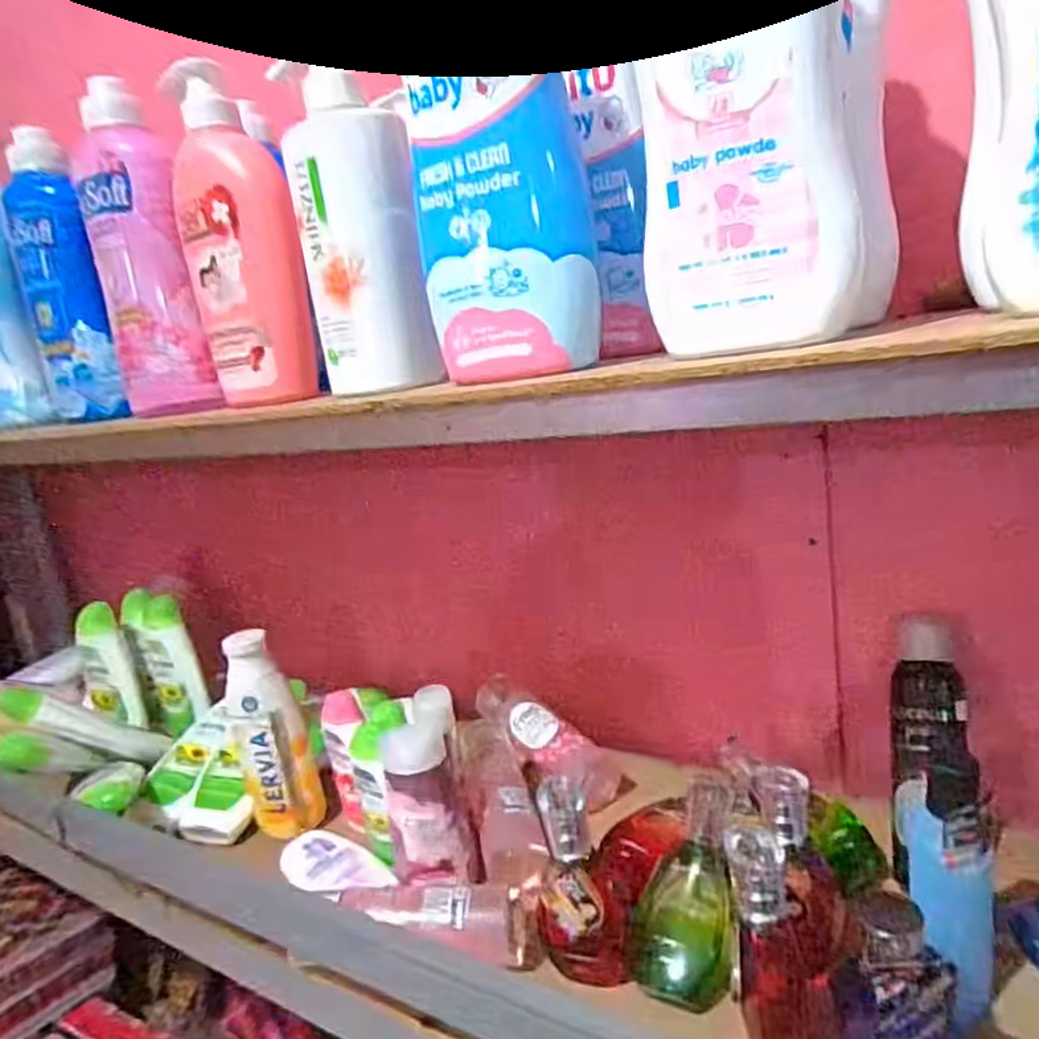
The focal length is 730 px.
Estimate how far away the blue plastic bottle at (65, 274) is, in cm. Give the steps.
Edges: (19, 125), (97, 421)
True size ≈ 25.5 cm
Apparent size = √((97 − 19)² + (421 − 125)²) = 306 px
Distance = focal length × true size / apparent size = 730 × 25.5 / 306 = 60.8 cm
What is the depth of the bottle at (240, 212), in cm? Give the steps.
Edges: (201, 59), (273, 403)
True size ≈ 23.6 cm
Apparent size = √((273 − 201)² + (403 − 59)²) = 351 px
Distance = focal length × true size / apparent size = 730 × 23.6 / 351 = 49.1 cm
